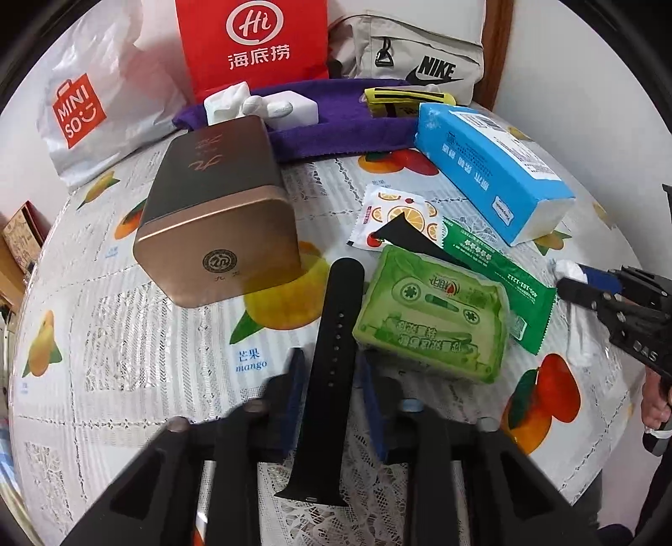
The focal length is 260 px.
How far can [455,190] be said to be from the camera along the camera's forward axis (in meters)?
0.21

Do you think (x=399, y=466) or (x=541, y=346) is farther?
(x=541, y=346)

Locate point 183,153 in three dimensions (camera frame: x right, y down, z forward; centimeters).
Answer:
(-9.4, -8.9, 12.8)

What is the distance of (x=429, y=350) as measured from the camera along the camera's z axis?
0.338 feet

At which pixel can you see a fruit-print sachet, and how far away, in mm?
(397,210), 175 mm

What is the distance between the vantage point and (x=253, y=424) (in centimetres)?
6.6

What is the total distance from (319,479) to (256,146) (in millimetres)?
169

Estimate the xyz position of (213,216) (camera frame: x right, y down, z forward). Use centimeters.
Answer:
(-5.0, -3.2, 9.8)

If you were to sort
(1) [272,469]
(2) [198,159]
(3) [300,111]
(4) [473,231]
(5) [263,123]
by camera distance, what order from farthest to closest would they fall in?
(3) [300,111] → (4) [473,231] → (5) [263,123] → (2) [198,159] → (1) [272,469]

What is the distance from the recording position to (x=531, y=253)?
169mm

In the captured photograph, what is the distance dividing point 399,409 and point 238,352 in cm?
8.9

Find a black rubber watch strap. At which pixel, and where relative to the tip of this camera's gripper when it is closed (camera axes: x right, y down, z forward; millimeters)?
(331, 336), offset (0, -13, -4)

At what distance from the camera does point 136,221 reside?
183mm

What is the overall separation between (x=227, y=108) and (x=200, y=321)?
210 mm

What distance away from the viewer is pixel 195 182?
0.11m

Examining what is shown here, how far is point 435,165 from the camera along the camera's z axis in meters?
0.23

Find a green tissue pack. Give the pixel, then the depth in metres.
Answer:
[432,318], 0.108 metres

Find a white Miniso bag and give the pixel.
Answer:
(97, 100)

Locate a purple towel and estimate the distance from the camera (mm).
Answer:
(336, 130), 198 mm

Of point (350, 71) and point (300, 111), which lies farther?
point (350, 71)

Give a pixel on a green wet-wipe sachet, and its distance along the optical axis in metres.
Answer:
[499,273], 0.149 metres

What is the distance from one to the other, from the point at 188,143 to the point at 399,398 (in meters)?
0.19

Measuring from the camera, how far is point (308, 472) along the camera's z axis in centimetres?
9.0
